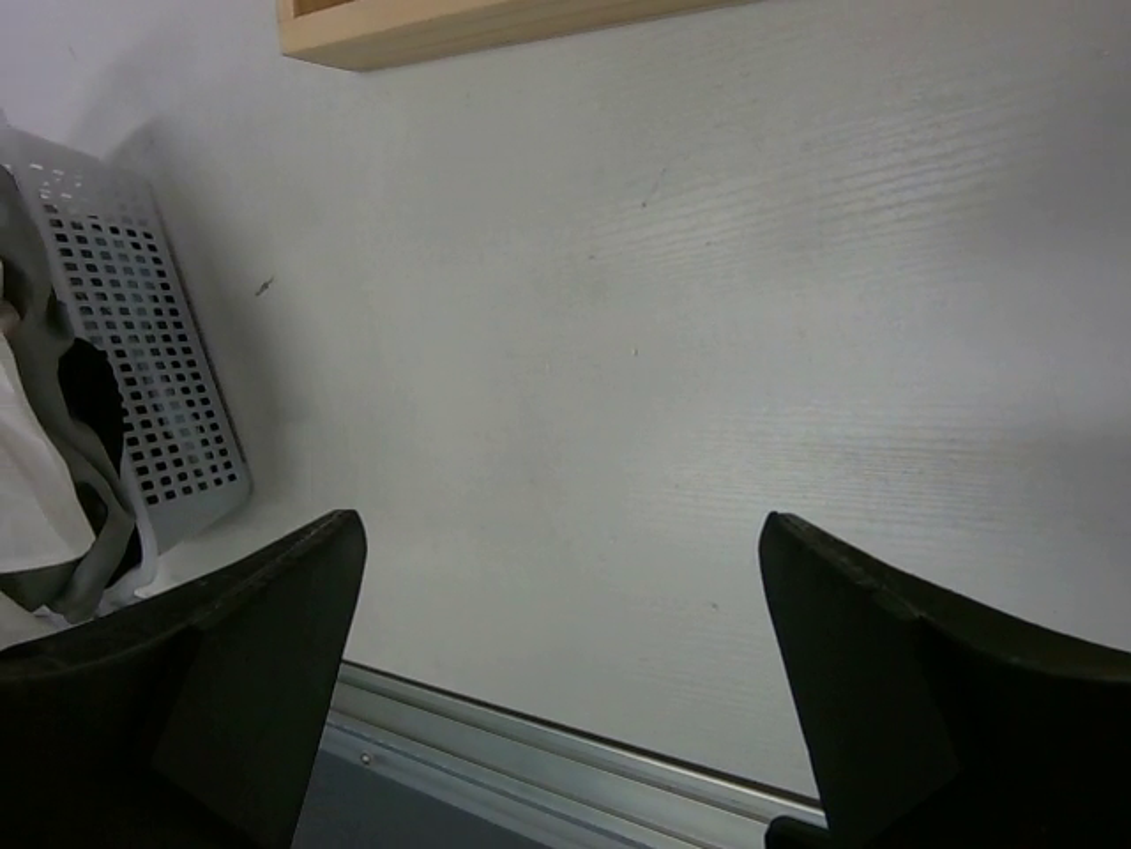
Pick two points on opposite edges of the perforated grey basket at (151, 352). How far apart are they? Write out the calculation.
Real span ≈ 29.1 cm
Edges: (64, 147), (217, 520)
Span in pixels = √((217 − 64)² + (520 − 147)²) = 403 px
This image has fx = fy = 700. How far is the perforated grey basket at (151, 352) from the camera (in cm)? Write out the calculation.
Depth = focal length × real span ÷ span in pixels = 700 × 29.1 ÷ 403 = 50.5 cm
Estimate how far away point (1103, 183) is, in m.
0.23
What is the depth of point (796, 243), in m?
0.29
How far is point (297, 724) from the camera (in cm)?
11.3
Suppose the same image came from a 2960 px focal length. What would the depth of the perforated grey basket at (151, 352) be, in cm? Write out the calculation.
Depth = focal length × real span ÷ span in pixels = 2960 × 29.1 ÷ 403 = 213.7 cm
